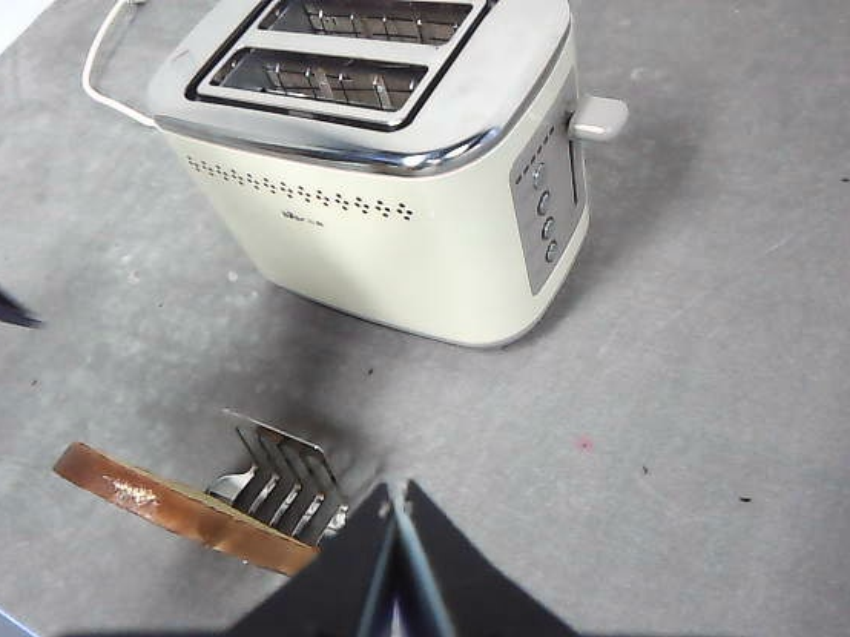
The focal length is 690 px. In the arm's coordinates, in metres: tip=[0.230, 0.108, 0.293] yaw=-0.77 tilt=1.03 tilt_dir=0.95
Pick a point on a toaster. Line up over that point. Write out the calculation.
Toaster: pixel (382, 146)
Spot straight below the gripper: below the picture
Gap right in the picture: about -0.029 m
Gap up in the picture: about 0.237 m
Picture right, in the arm's axes = (cos(yaw), sin(yaw)) = (cos(-0.77), sin(-0.77)) = (0.718, -0.696)
Picture up, in the arm's axes = (-sin(yaw), cos(yaw)) = (0.696, 0.718)
Move = gap right * picture right + gap up * picture up = -0.029 * (0.718, -0.696) + 0.237 * (0.696, 0.718) = (0.144, 0.190) m
Goal = tip + move = (0.230, 0.108) + (0.144, 0.190) = (0.374, 0.298) m
Length of the move = sqrt(0.144^2 + 0.190^2) = 0.238 m
Lined up before moving (within 0.02 m)? 0.238 >= 0.02, so no
